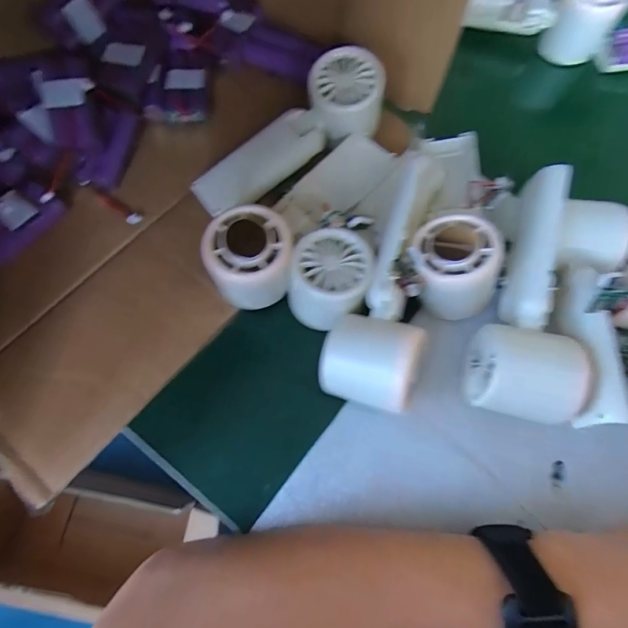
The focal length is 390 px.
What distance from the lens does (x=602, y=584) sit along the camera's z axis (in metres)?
0.187

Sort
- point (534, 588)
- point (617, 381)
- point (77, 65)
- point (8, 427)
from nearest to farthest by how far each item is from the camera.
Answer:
1. point (534, 588)
2. point (617, 381)
3. point (8, 427)
4. point (77, 65)

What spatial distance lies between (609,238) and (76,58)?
414 mm

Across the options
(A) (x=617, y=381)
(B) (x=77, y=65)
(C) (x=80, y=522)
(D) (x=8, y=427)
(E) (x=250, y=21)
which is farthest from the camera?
(C) (x=80, y=522)

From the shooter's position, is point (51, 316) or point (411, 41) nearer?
point (51, 316)

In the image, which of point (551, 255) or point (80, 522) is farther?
point (80, 522)

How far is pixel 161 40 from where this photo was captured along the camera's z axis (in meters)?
0.342

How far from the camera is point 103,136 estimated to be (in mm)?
311

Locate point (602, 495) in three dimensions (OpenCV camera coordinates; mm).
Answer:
(187, 117, 253)

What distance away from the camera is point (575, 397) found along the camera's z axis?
231 mm

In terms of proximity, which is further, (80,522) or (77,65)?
(80,522)

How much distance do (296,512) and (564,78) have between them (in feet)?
1.620

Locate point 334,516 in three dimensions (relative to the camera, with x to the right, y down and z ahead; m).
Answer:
(0.013, 0.127, 0.245)

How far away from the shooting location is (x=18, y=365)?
276 mm

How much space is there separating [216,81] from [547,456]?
1.331 feet

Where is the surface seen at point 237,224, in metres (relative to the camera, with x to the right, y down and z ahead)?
(-0.049, -0.057, 0.251)

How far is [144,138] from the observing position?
1.095 feet

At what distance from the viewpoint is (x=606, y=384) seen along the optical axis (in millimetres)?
232

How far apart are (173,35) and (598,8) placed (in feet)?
1.257

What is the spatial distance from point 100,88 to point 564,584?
0.442 meters

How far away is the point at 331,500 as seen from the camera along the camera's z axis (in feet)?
0.814

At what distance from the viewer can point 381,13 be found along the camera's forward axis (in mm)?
310

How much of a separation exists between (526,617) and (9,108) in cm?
44.7
